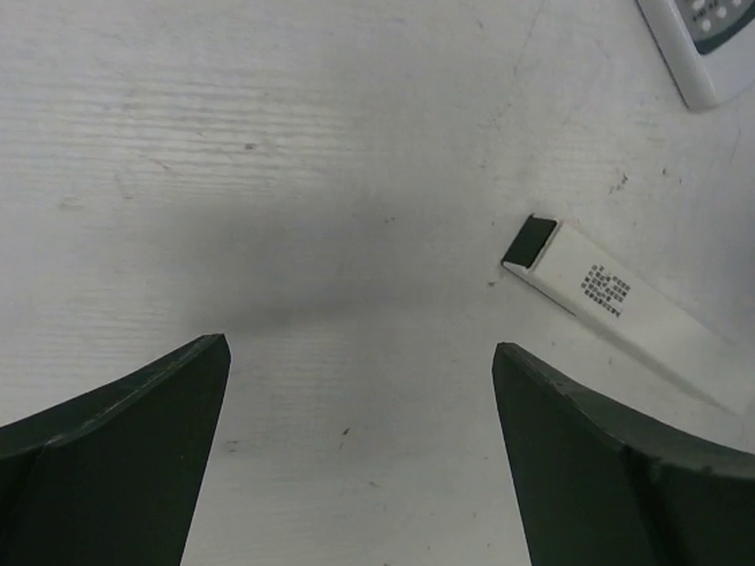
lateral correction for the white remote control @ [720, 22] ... Right
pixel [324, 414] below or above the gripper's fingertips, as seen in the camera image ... Below
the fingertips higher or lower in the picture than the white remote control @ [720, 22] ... Lower
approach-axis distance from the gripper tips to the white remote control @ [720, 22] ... 6.5 inches
